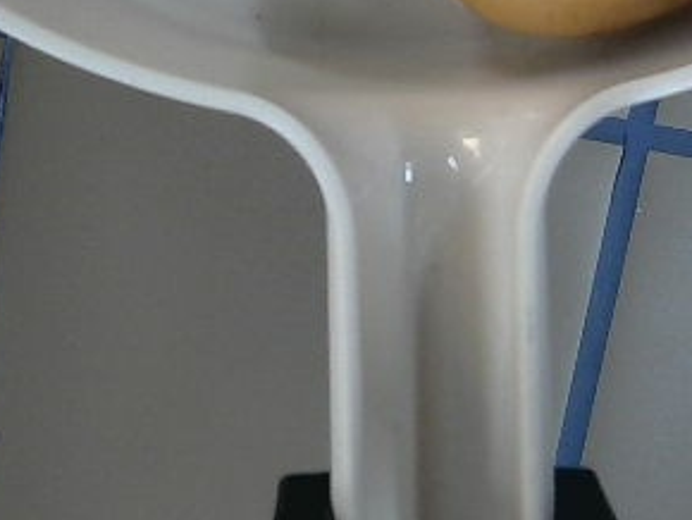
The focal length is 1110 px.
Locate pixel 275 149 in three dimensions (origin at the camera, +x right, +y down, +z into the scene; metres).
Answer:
(-0.027, -0.042, 0.422)

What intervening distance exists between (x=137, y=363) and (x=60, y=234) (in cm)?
6.0

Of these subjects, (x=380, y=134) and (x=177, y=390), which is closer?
(x=380, y=134)

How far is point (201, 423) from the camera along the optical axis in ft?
1.496

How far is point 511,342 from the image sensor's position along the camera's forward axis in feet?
0.472

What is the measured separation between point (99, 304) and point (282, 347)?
0.245ft

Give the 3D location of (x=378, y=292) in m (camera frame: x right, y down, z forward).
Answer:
(0.004, 0.004, 0.146)

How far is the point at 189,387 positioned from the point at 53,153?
10.7cm

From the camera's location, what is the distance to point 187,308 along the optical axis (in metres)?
0.443

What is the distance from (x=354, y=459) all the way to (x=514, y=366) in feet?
0.077

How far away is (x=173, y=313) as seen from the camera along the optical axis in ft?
1.456

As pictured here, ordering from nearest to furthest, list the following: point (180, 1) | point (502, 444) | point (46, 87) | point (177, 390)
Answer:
point (502, 444)
point (180, 1)
point (46, 87)
point (177, 390)

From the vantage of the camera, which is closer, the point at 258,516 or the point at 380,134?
the point at 380,134

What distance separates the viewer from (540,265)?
14.6cm

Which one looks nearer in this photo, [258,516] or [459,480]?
[459,480]

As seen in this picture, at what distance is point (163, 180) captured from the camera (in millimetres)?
429

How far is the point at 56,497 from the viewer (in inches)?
18.48

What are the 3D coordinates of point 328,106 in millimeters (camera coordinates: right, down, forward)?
(-2, -21, 150)

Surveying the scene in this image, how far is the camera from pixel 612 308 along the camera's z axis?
433 millimetres

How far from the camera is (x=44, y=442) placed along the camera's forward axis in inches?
18.22

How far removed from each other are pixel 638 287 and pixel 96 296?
8.33 inches

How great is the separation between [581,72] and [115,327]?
31.8cm

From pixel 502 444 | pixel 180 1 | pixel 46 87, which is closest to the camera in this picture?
pixel 502 444
